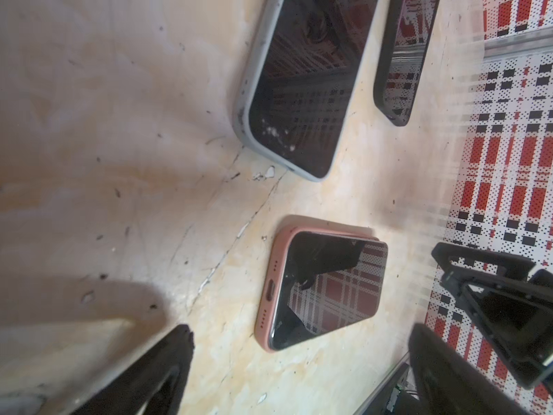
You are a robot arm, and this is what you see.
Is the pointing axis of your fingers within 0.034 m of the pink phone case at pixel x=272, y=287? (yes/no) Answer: Yes
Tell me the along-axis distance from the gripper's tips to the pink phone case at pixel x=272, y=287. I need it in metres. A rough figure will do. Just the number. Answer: 0.04
